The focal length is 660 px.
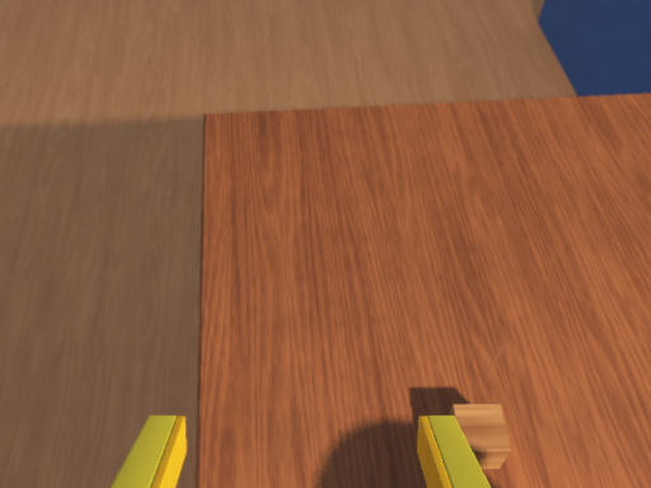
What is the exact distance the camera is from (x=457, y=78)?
2013 mm

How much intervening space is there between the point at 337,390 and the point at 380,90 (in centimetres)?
172.9

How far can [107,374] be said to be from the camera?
1.352 meters

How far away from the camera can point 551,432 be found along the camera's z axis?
31.5 cm

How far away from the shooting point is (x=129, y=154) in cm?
176.5

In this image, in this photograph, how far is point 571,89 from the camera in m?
1.991

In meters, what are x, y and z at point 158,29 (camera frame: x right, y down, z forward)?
(-0.542, -0.694, 2.136)

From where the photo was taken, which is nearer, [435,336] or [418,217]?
[435,336]

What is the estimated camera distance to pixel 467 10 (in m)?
2.254

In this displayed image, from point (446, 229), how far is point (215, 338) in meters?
0.152

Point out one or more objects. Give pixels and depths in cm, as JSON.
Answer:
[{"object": "block", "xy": [483, 432], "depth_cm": 29.1}]

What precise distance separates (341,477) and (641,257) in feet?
0.723

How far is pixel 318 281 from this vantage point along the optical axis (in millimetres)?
368

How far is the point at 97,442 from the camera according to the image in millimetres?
1260

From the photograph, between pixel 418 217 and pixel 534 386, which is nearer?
pixel 534 386

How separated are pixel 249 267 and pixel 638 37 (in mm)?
1590

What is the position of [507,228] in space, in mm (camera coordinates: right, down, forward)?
(110, -10, 397)

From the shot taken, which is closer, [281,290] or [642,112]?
[281,290]
